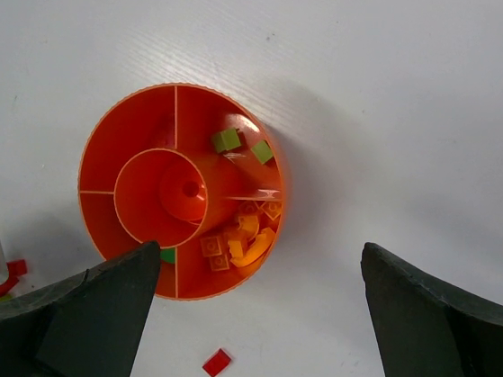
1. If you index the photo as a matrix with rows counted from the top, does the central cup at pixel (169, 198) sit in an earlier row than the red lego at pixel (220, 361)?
yes
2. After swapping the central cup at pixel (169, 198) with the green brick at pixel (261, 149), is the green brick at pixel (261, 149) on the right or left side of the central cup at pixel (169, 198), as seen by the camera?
left
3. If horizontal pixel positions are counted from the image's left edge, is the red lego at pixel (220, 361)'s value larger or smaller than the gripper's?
smaller
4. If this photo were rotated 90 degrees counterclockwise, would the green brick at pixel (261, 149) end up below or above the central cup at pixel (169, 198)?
above
